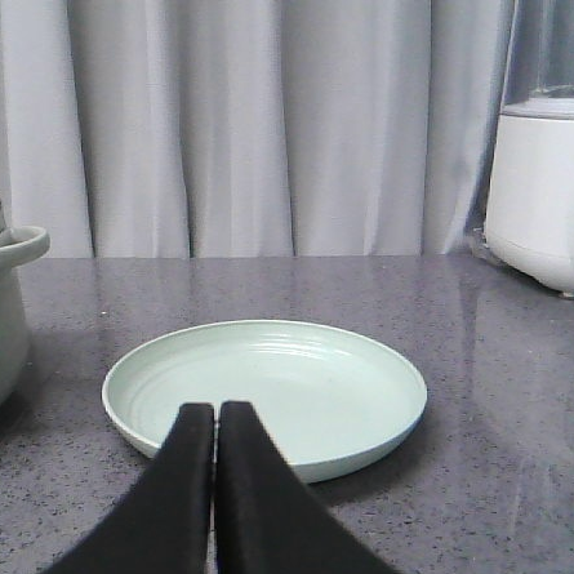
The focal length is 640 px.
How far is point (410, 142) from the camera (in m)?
0.740
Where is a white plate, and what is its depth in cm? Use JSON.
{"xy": [337, 399], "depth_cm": 41.2}
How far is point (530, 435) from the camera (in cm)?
38.4
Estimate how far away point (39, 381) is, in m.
0.468
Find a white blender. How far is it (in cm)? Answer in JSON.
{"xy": [557, 222], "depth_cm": 58.3}
